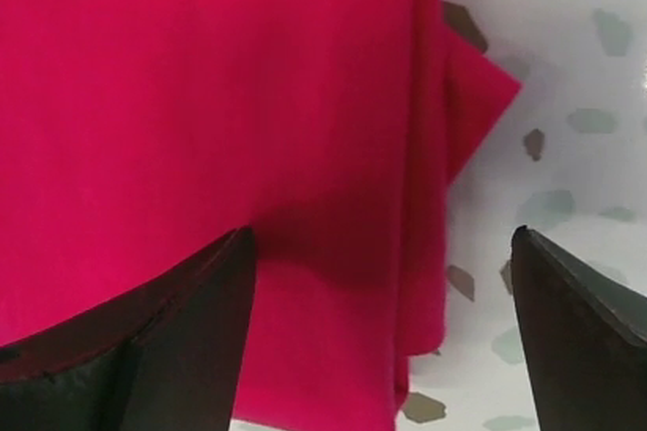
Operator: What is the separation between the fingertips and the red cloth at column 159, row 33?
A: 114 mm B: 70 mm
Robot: B: 70 mm
